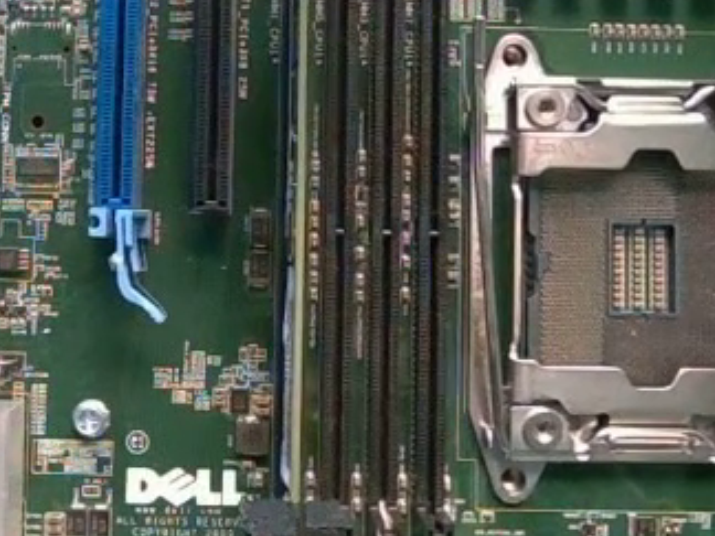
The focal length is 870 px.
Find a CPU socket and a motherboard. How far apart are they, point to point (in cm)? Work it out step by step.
CPU socket: at (649, 314), depth ≈ 19.1 cm
Motherboard: at (190, 93), depth ≈ 19.7 cm
Gap across the image ≈ 11.3 cm
Depth gap = 19.7 - 19.1 = 0.6 cm
Straight-line distance = √(gap across the image² + depth gap²) = √(11.3² + 0.6²) = 11.3 cm
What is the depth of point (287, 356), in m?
0.19
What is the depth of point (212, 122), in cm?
19.1
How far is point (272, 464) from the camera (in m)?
0.19
